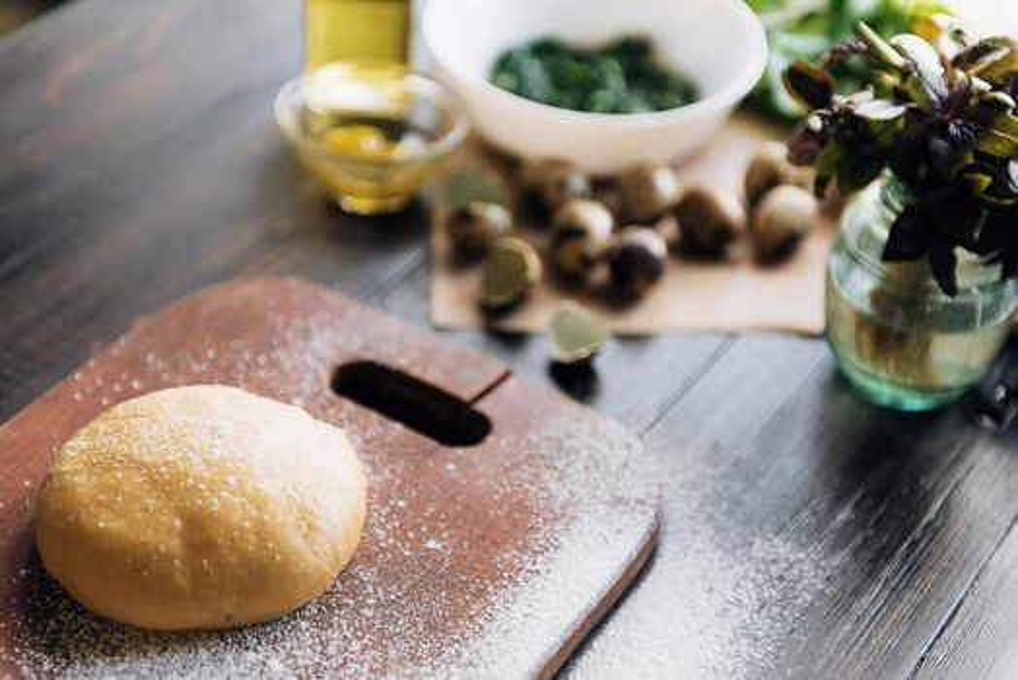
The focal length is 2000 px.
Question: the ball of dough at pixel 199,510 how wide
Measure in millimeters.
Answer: About 131 mm.

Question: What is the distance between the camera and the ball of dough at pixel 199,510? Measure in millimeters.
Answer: About 793 mm.

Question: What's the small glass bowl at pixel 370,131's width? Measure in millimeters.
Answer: About 96 mm.

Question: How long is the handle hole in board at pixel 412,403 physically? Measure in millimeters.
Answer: About 75 mm.

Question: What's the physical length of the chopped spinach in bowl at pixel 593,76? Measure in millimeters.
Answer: About 110 mm.

